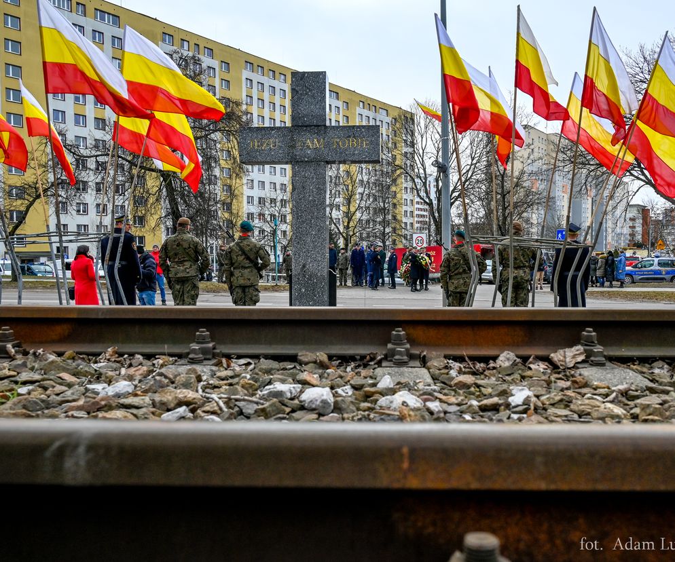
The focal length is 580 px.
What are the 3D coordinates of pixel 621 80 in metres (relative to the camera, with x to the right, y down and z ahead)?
(3.56, -2.52, 7.27)

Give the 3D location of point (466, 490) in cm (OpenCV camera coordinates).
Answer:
(37, 61, 167)

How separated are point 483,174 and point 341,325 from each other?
41.2 m

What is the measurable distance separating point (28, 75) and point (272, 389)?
74158 millimetres

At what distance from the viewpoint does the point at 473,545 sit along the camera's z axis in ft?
4.58

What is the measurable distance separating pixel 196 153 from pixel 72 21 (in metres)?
69.2

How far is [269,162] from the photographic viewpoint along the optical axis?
1088 centimetres

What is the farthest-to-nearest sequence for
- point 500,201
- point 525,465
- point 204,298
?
point 500,201, point 204,298, point 525,465

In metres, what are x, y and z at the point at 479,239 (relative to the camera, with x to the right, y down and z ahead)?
(1.65, -0.48, 6.70)

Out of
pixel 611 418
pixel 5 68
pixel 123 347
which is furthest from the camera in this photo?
pixel 5 68

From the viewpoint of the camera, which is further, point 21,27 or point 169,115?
point 21,27

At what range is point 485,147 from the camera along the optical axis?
4381cm

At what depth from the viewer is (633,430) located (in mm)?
1695

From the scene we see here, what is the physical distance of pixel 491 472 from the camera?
1643mm

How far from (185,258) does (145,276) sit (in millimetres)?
3069

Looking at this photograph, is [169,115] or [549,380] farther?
[169,115]

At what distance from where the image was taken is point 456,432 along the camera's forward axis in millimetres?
1676

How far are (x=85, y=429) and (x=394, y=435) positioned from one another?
910mm

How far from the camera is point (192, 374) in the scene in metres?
4.12

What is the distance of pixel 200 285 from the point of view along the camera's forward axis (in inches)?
1134

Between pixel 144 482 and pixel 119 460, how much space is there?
0.10m

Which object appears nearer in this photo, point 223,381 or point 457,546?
point 457,546

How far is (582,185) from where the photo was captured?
28.2 metres
